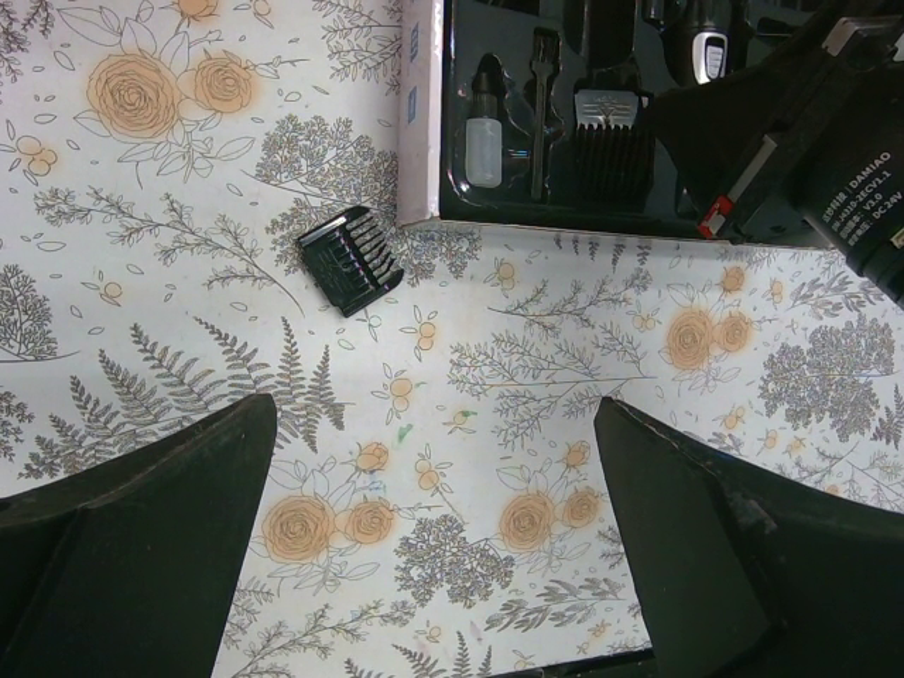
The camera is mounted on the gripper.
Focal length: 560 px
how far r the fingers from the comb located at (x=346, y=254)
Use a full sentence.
Measured from the fingertips, the comb located at (x=346, y=254) is 16.7 centimeters away.
